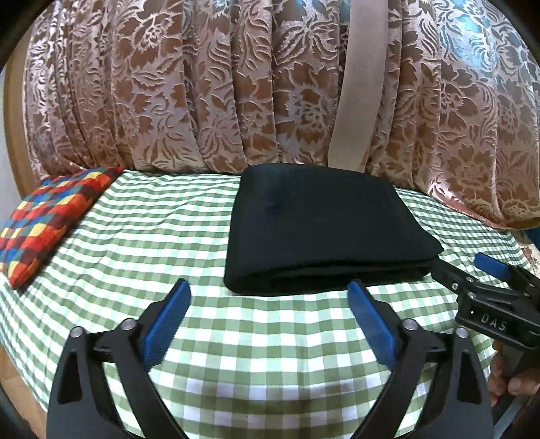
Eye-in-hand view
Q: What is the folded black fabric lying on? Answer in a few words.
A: A green and white checked cloth.
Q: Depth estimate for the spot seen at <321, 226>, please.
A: 0.245m
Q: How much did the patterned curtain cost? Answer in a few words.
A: Can't tell from the photo.
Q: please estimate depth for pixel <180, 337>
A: 0.179m
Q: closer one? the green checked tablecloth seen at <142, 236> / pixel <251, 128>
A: The green checked tablecloth seen at <142, 236>
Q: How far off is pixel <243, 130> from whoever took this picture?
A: 0.407m
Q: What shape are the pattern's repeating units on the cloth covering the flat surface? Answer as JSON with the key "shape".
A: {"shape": "square"}
